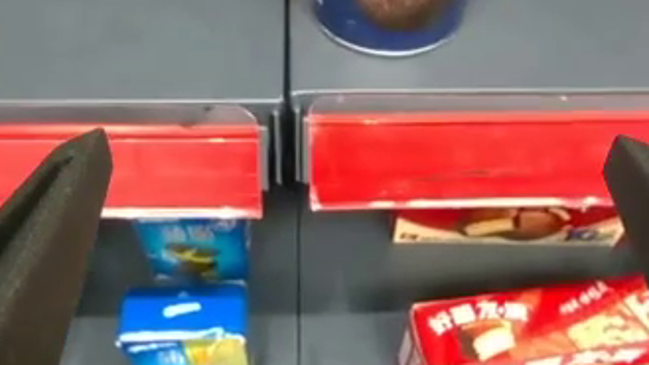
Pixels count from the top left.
Q: If I'm looking through this camera, how far away is the spot at (507, 296)?
A: 51.7 cm
B: 80.6 cm
C: 125.7 cm
A: A
Q: does the spot at (525, 314) sit closer to the lens than the spot at (413, 160) does
A: No
B: Yes
A: A
Q: i need the depth for the spot at (622, 253)
A: 134.7 cm
B: 275.9 cm
C: 565.1 cm
D: 65.7 cm
A: D
Q: For this image, determine the depth of the spot at (474, 34).
A: 26.8 cm
B: 13.2 cm
A: A
Q: How far back from the lens is the spot at (176, 101)?
A: 78.8 cm
B: 14.0 cm
C: 24.9 cm
D: 44.3 cm
A: C
